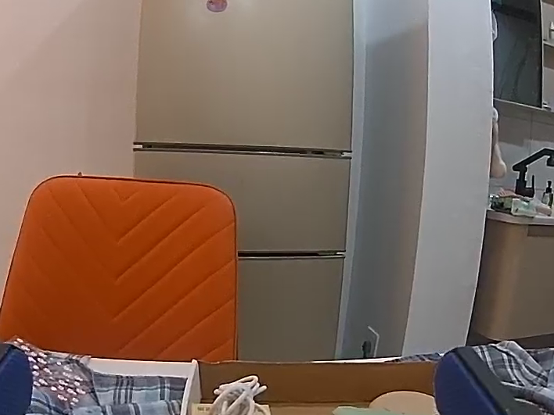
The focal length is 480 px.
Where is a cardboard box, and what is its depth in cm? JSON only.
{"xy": [303, 391], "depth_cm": 40.0}
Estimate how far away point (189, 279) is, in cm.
66.8
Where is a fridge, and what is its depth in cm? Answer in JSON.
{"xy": [246, 13], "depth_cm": 104.9}
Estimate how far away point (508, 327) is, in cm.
132.8
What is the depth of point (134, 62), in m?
1.511
